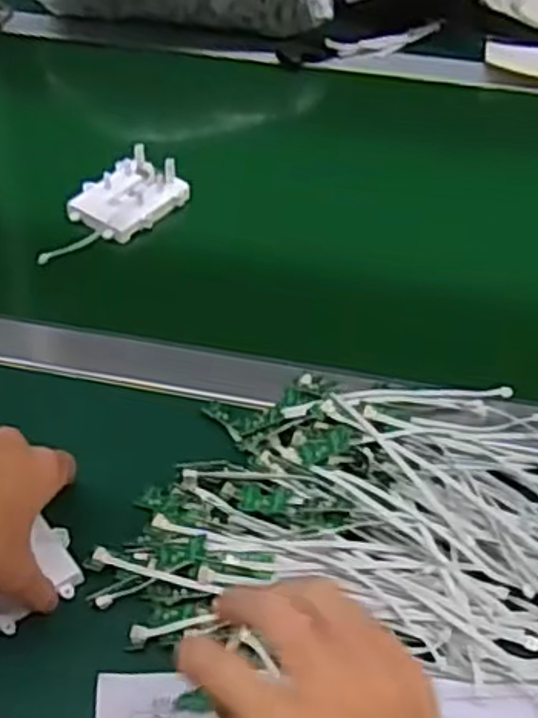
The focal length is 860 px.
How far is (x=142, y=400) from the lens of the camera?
569mm

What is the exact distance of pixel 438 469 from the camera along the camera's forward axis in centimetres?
50.3

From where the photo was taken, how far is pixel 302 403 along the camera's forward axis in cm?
54.2

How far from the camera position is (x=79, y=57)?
0.934 m

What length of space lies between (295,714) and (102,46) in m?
0.792

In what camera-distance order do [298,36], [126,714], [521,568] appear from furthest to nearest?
[298,36], [521,568], [126,714]

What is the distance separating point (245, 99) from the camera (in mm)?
976

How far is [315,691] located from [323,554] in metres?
0.156

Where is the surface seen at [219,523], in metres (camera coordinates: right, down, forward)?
(-0.028, 0.094, 0.477)

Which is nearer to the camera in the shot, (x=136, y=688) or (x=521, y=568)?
(x=136, y=688)

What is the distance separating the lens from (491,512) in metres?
0.487

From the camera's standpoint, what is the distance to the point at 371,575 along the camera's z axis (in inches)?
17.56

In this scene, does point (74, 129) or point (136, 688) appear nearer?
point (136, 688)

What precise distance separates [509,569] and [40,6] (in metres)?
0.725

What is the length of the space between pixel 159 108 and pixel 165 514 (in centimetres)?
60.6

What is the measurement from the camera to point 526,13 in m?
0.935

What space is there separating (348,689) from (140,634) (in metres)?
0.162

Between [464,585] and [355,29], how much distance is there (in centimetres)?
64.3

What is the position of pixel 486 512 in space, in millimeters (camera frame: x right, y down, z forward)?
(123, 89, 488)

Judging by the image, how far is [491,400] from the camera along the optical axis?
56.8 centimetres

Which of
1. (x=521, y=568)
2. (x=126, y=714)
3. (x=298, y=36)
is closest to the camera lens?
(x=126, y=714)

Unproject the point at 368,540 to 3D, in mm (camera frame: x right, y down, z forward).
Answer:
(55, 103, 478)

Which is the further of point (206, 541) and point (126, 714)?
point (206, 541)
